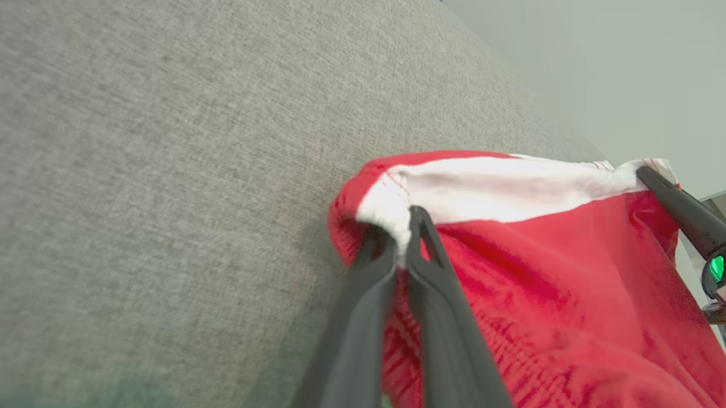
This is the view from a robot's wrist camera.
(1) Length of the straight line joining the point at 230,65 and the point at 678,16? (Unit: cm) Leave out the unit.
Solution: 72.9
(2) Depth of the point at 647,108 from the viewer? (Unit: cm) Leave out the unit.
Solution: 66.1
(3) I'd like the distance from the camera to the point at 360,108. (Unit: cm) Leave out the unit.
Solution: 14.4
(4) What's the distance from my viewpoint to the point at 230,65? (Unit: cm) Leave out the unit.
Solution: 11.6
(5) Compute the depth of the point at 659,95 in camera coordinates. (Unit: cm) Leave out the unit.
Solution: 63.3
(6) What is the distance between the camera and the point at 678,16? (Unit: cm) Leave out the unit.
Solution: 50.8
